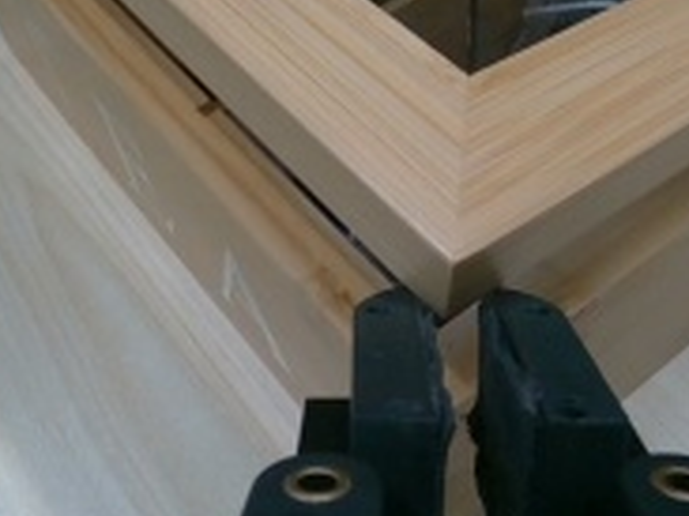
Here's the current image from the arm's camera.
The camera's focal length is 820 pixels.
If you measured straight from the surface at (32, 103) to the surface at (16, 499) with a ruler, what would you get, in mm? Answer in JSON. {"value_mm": 140}
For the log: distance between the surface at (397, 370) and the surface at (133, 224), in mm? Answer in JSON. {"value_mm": 180}
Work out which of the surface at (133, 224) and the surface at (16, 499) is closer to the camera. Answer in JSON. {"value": "surface at (16, 499)"}
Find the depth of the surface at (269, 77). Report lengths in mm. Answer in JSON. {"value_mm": 115}
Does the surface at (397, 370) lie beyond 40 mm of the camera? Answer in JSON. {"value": true}
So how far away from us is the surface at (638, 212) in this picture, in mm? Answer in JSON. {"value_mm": 135}
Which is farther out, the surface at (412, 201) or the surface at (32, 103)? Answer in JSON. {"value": "surface at (32, 103)"}
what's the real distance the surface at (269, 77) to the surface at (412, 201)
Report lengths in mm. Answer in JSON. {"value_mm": 32}
